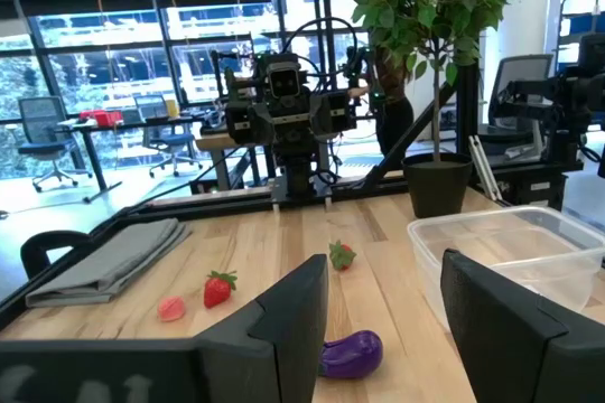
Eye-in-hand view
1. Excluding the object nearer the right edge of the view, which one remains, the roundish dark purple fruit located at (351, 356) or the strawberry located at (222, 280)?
The strawberry
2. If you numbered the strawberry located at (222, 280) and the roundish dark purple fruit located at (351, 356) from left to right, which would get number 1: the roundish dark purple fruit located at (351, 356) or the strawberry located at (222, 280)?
The strawberry
